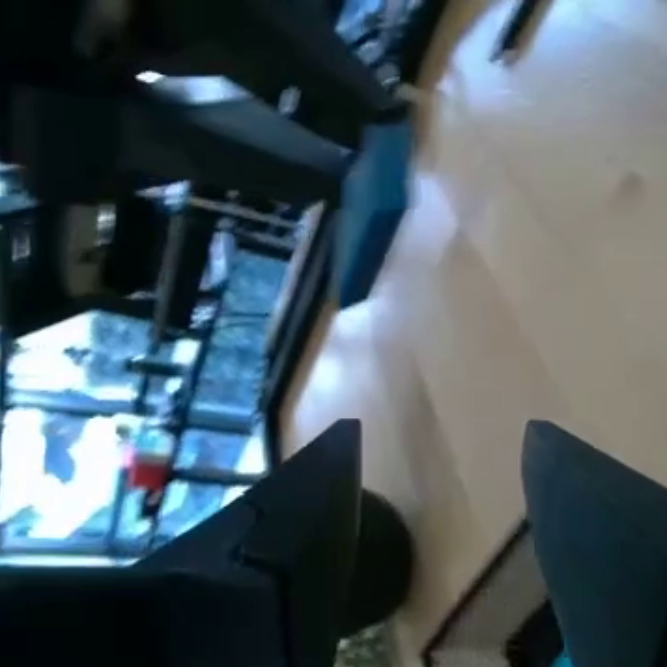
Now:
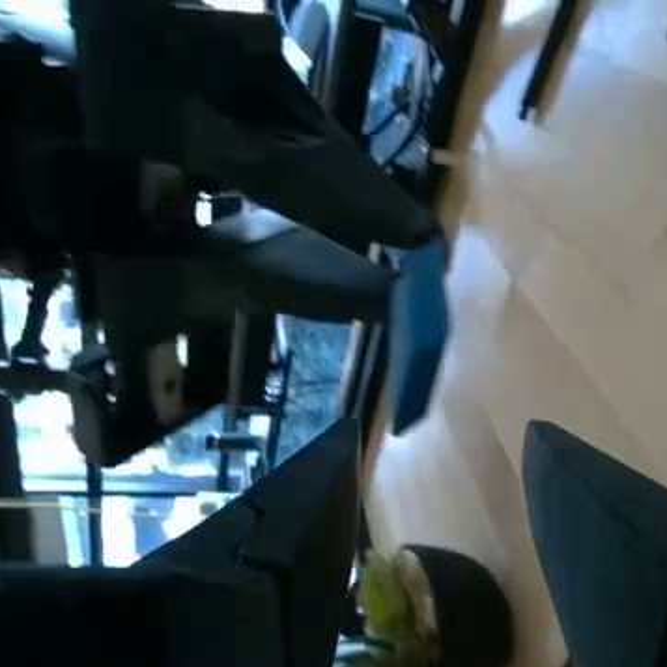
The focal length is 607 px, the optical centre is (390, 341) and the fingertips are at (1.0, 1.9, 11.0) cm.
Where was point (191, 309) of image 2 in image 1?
[124, 163]
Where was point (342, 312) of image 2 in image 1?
[292, 189]
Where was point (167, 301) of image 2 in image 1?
[97, 151]
